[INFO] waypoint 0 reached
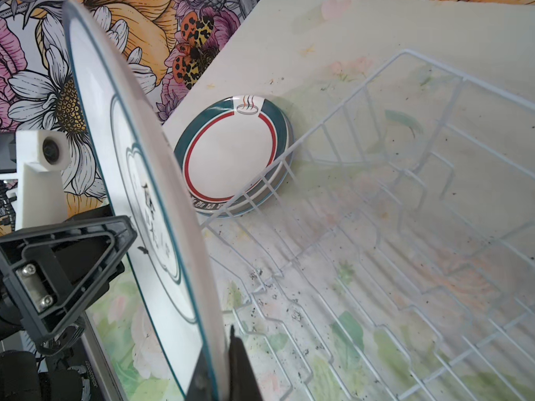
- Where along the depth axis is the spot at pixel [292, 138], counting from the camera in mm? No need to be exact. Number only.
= 405
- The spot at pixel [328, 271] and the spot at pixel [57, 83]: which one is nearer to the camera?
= spot at pixel [328, 271]
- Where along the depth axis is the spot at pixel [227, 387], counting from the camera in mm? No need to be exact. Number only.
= 68
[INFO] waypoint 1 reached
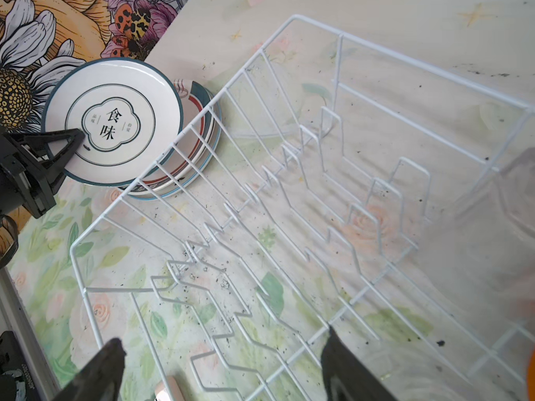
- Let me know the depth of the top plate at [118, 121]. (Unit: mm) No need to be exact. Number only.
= 326
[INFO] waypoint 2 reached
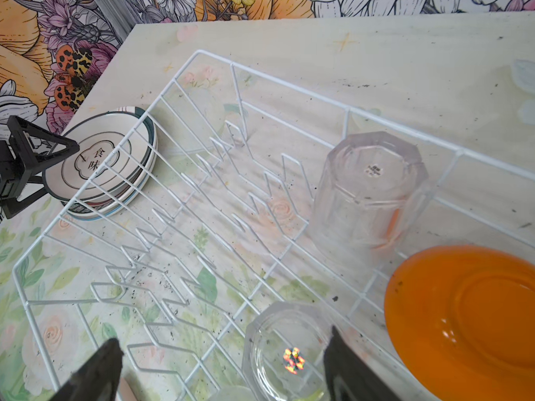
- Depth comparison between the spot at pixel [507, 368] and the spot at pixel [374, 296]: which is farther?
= spot at pixel [374, 296]
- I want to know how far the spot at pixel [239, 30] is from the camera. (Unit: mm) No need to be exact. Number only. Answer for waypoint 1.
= 482
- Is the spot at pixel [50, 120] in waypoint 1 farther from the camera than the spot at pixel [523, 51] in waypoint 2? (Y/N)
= N.
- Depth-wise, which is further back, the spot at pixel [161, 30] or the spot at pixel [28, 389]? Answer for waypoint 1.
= spot at pixel [161, 30]
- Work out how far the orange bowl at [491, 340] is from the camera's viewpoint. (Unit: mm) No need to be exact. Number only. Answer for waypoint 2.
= 189
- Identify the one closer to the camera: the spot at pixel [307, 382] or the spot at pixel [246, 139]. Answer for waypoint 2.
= spot at pixel [307, 382]
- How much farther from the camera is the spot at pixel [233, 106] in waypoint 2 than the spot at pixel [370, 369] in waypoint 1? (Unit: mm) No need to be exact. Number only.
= 176
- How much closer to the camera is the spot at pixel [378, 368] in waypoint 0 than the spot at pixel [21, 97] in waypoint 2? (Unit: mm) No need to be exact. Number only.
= 200
